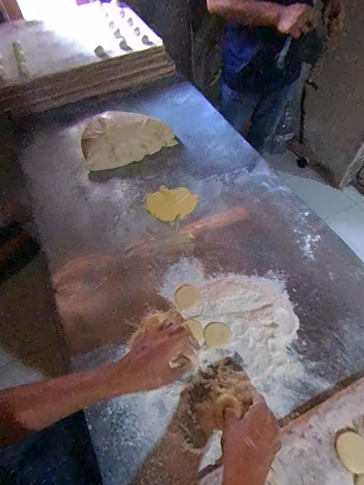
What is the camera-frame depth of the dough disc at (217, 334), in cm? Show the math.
Edge pixels: (203, 335), (231, 335)
Physical size across the line of sight ~ 5.4 cm
Apparent size = 231 - 203 = 28 px
Focal length ~ 280 px
Distance = focal length * physical size / apparent size = 280 * 5.4 / 28 = 54.0 cm
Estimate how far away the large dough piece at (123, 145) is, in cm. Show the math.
Edge pixels: (83, 155), (171, 127)
Physical size across the line of sight ~ 26.0 cm
Apparent size = sqrt((171 - 83)**2 + (155 - 127)**2) = 92 px
Distance = focal length * physical size / apparent size = 280 * 26.0 / 92 = 79.1 cm
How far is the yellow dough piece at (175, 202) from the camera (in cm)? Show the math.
Edge pixels: (145, 201), (199, 201)
Physical size across the line of sight ~ 13.4 cm
Apparent size = 199 - 145 = 54 px
Distance = focal length * physical size / apparent size = 280 * 13.4 / 54 = 69.5 cm
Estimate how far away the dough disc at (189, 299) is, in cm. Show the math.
Edge pixels: (174, 297), (201, 297)
Physical size across the line of sight ~ 5.5 cm
Apparent size = 201 - 174 = 27 px
Distance = focal length * physical size / apparent size = 280 * 5.5 / 27 = 57.0 cm
